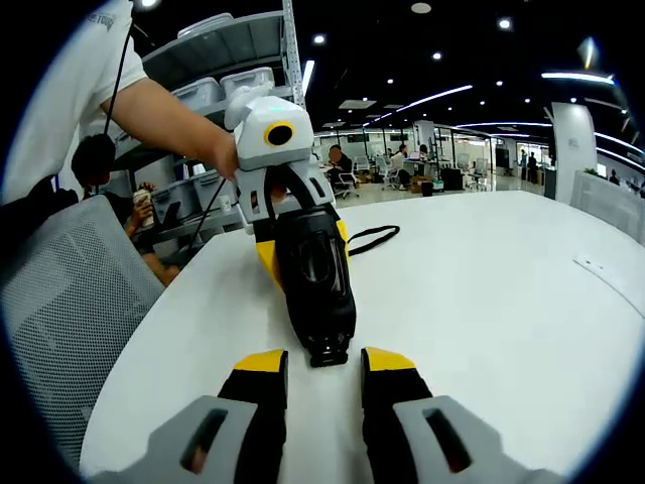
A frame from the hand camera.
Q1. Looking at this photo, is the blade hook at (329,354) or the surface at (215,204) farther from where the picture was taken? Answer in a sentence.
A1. I'd go with the surface at (215,204).

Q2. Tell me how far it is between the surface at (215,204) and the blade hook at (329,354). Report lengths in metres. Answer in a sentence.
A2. I'd say 1.208 m.

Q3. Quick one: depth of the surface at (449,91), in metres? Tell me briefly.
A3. About 3.152 m from the camera.

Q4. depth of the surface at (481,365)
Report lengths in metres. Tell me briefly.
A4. Somewhere near 0.093 m.

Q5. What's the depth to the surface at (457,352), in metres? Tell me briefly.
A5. Estimated at 0.109 m.

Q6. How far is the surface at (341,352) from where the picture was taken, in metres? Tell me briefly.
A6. About 0.118 m from the camera.

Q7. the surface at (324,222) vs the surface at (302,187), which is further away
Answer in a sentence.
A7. The surface at (302,187) is more distant.

